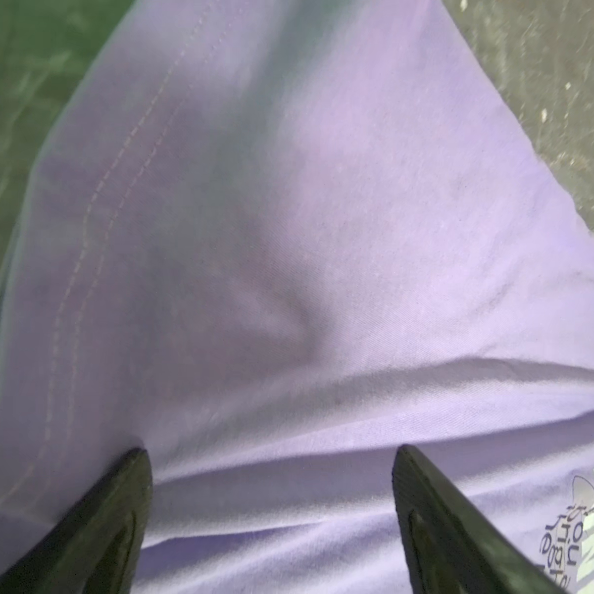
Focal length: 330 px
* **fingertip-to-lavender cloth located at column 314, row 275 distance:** 2.3 inches.
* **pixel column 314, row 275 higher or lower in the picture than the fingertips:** Higher.
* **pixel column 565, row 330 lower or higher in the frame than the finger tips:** Higher.
